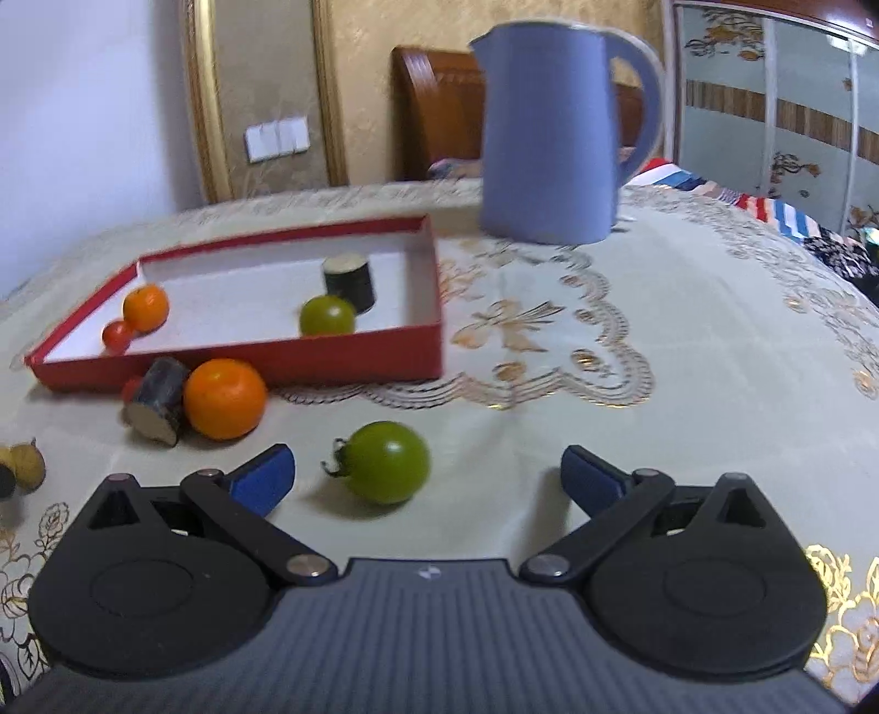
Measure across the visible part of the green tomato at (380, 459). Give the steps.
True span ≈ 3.1 cm
Edges: (362, 497), (399, 423)
Span in pixels = sqrt((399 - 362)^2 + (497 - 423)^2) = 83 px
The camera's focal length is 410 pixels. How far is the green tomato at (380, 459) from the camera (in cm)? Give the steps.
Depth = focal length * true span / span in pixels = 410 * 3.1 / 83 = 15.3 cm
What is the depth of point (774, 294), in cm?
28.4
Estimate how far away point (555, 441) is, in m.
0.175
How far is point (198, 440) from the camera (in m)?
0.188
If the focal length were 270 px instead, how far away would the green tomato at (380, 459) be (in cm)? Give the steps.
Depth = focal length * true span / span in pixels = 270 * 3.1 / 83 = 10.1 cm
